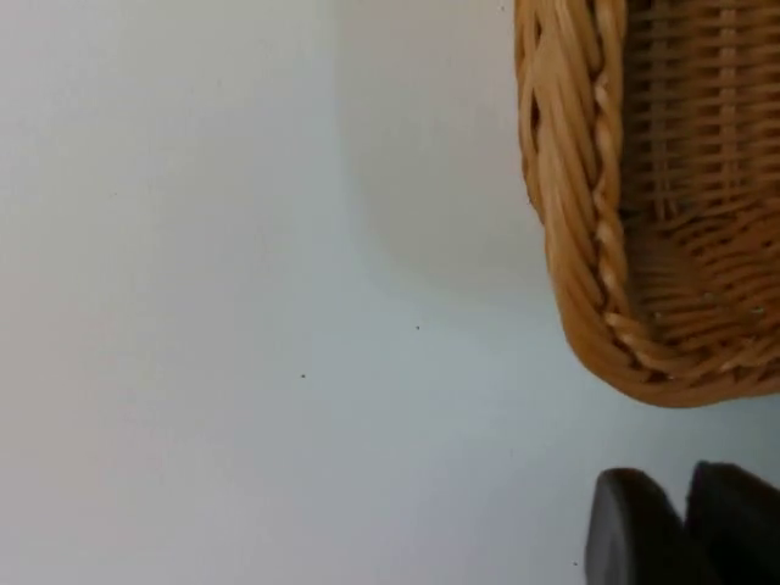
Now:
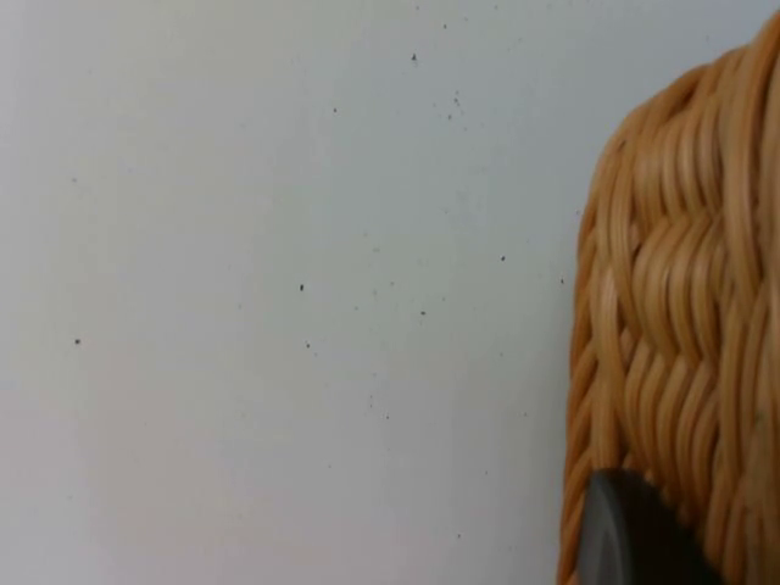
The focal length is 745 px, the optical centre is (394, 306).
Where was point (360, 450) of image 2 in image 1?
[478, 45]
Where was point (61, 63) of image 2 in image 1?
out of view
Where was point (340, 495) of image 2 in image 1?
[464, 90]
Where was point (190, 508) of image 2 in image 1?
[326, 101]
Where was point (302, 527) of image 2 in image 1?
[431, 121]
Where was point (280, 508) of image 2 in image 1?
[408, 102]
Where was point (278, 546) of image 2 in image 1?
[411, 139]
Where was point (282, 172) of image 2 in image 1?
out of view
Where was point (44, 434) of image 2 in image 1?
[188, 28]
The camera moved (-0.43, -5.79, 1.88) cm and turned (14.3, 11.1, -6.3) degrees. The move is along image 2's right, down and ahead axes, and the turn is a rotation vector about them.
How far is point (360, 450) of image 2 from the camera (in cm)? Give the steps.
In image 1: (478, 45)
Lens distortion: small
Corrected for the turn = (478, 45) rotated by (-14.3, -11.1, 6.3) degrees = (349, 244)
Parallax in y = 244 − 450 = -206 px
Pixels from centre = 244 − 306 = -62 px
Depth = (focal length × move down − pixels from centre × move ahead) ÷ parallax = (745 × (-5.79) − (-62) × 1.88) ÷ (-206) = (-4313.55 − (-116.56)) ÷ (-206) = -4196.99 ÷ (-206) = 20.4 cm
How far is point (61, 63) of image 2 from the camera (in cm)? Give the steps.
In image 1: out of view, so can't triangulate
Estimated depth ≈ 16.8 cm
